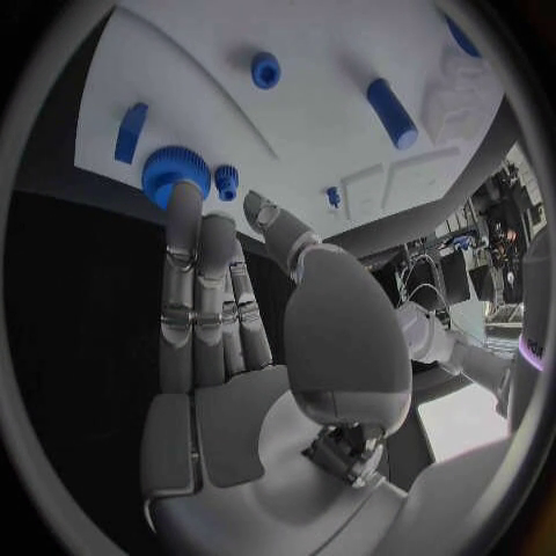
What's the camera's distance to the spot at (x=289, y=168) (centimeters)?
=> About 14 centimeters.
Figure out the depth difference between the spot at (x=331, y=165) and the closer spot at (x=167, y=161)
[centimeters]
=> About 5 centimeters.
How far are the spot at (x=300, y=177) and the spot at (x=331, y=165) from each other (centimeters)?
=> About 3 centimeters.
